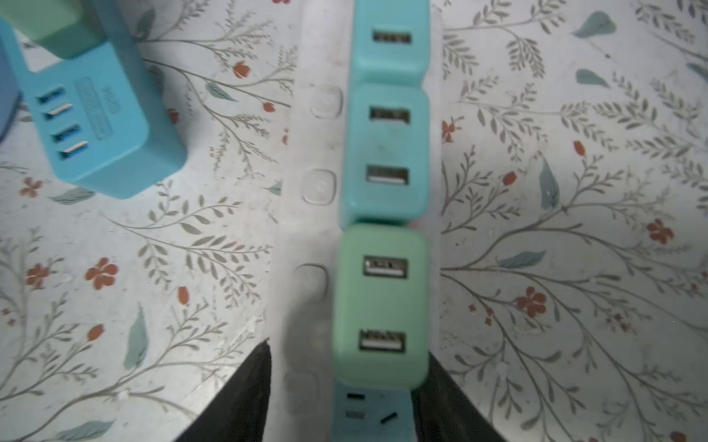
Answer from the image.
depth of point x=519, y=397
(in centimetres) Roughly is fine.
Around 13 cm

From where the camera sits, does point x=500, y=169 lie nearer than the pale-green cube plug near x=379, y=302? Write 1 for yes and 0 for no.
0

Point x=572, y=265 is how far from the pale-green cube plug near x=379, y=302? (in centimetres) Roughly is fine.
Around 15 cm

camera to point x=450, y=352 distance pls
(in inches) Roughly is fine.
Around 5 in

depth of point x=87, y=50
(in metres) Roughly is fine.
Around 0.13 m

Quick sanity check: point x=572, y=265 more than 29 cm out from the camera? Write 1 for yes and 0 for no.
0

